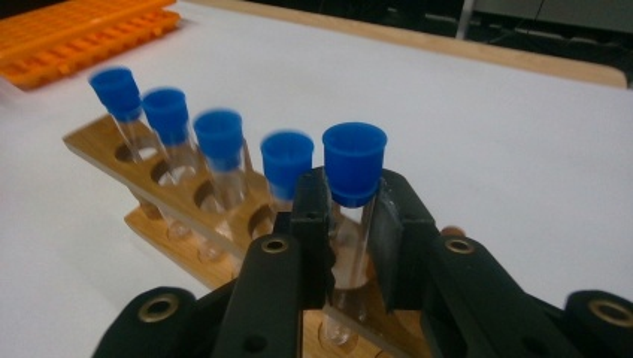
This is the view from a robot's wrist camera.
how far is it the spot at pixel <373, 44> to the blue-capped tube located at <353, 202>
=> Roughly 39.9 cm.
farther from camera: the blue-capped tube located at <353, 202> or the spot at pixel <341, 27>?
=> The spot at pixel <341, 27> is the farther one.
Compare the depth of the spot at pixel <76, 225> and the spot at pixel <123, 102>; which is closer to the camera?
=> The spot at pixel <123, 102>, it seems.
Roughly how far is the spot at pixel <590, 111> from the spot at pixel <123, 102> in the actual scene?
=> It comes to 37.8 cm.
Camera-to-spot at pixel <629, 233> range?
=> Roughly 20.9 cm.
Could you estimate how far the spot at pixel <491, 251> is from the camera?
=> It's roughly 20.6 cm from the lens.
So how far is the spot at pixel <491, 251> from the spot at pixel <76, 225>?
=> Just about 29.1 cm.
distance from camera to the spot at pixel <373, 44>?
=> About 43.0 cm from the camera.
